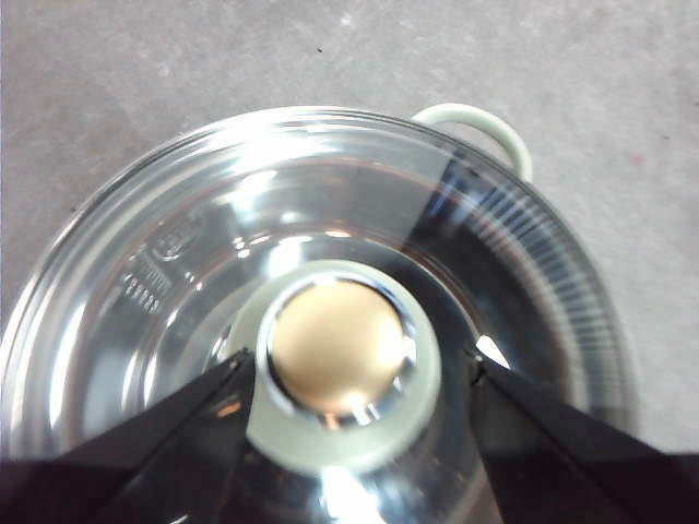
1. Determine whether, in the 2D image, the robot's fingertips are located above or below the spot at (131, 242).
Below
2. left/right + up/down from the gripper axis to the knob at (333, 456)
Left by 7 millimeters; down by 38 millimeters
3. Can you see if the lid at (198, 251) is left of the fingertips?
Yes
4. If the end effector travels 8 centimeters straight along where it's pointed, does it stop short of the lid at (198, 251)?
Yes
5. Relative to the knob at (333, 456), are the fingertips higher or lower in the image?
Higher
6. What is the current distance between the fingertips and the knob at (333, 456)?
39 millimeters
